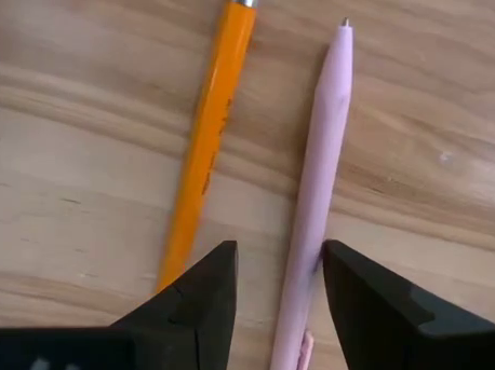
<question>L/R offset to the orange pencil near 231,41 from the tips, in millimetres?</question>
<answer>15 millimetres left</answer>
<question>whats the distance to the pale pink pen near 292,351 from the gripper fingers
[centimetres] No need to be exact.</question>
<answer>4 centimetres</answer>
